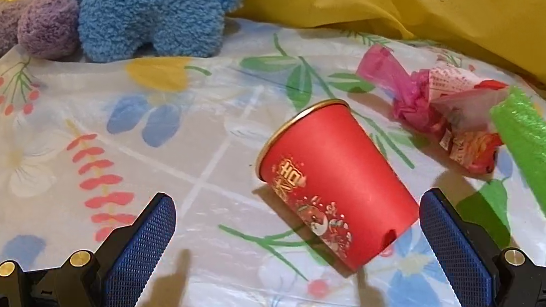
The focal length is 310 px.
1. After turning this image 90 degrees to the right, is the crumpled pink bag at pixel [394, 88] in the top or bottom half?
Bottom.
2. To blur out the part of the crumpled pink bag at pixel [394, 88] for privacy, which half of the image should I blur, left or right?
Right.
